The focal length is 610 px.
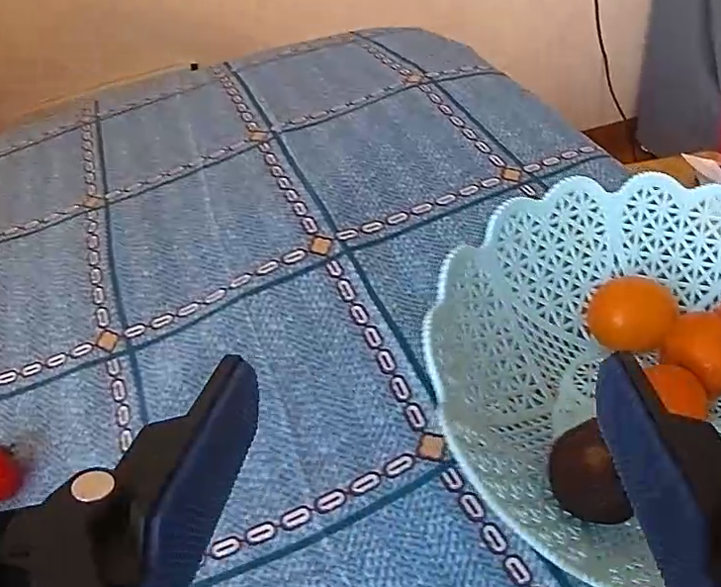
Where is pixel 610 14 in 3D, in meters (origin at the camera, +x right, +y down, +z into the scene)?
(0.606, -0.672, 1.282)

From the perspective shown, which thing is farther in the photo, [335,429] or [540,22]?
[540,22]

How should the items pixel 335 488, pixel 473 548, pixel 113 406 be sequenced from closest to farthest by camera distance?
pixel 473 548 < pixel 335 488 < pixel 113 406

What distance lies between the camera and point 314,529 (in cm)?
23.0

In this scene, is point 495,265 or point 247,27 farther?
point 247,27

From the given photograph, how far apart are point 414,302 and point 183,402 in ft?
0.399

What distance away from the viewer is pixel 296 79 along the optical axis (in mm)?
465

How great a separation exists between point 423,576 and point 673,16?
1474 mm

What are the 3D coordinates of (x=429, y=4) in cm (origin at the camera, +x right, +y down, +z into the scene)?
(13.4, -58.7, 114.0)

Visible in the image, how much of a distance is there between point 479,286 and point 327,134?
7.70 inches

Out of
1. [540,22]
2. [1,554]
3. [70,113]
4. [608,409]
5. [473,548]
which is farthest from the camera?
[540,22]

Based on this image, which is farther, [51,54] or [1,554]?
[51,54]

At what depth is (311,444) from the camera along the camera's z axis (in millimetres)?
255

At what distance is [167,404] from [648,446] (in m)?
0.231

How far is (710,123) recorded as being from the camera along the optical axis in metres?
1.265

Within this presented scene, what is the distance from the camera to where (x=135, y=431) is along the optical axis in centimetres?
26.1

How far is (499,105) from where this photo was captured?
0.413 meters

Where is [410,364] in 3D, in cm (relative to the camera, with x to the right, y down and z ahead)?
(2.2, 3.2, 27.4)

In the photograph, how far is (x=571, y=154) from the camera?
37.0 cm

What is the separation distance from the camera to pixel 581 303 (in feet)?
0.900

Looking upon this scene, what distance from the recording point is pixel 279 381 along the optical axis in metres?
0.278

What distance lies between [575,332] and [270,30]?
3.262 ft

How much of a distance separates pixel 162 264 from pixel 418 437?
17.6 cm
